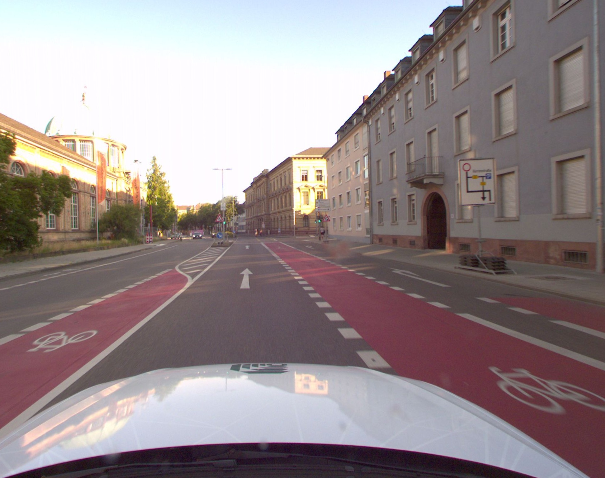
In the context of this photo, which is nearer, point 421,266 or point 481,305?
point 481,305

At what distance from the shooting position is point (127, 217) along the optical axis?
39.8m

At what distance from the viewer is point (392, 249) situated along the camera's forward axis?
2297 centimetres

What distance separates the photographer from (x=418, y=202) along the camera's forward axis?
23406mm

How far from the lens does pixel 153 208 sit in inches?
2459

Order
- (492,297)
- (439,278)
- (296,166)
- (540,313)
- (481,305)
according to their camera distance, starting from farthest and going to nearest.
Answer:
1. (296,166)
2. (439,278)
3. (492,297)
4. (481,305)
5. (540,313)

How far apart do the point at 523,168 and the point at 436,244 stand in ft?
28.4

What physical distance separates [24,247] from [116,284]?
1595 cm

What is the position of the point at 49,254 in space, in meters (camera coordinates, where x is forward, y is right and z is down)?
(20.92, -16.81, 1.06)

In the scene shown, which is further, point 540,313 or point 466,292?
point 466,292

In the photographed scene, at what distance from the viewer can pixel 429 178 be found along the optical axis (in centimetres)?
2017

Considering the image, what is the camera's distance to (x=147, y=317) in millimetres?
5711

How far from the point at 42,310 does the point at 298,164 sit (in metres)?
68.6

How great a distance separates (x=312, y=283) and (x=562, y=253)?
9227 mm

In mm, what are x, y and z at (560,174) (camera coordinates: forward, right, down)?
(13288, 8683, -2186)

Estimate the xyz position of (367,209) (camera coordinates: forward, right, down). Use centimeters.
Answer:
(3336, 571, -275)

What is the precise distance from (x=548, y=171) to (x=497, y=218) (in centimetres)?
302

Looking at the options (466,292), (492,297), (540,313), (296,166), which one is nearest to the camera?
(540,313)

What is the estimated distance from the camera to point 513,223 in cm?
1543

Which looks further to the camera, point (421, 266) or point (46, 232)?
point (46, 232)

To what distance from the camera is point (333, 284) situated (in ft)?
31.6

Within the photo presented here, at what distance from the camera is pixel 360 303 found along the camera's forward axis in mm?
7171

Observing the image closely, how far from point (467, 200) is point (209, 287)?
9.28 meters
